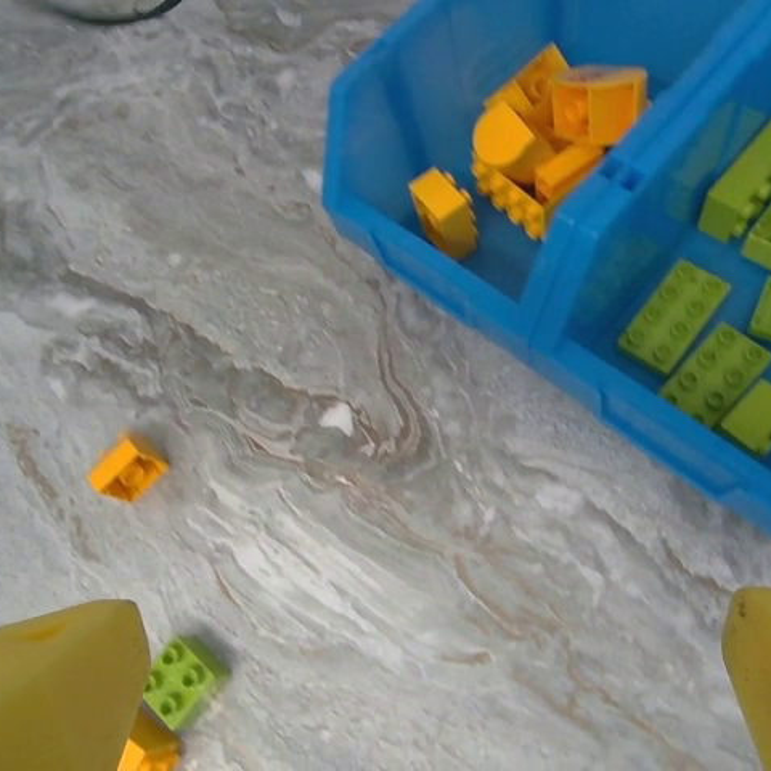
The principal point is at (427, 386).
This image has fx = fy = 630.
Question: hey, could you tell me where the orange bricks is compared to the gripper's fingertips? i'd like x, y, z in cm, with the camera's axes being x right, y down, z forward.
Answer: [7.2, -19.8, 29.0]

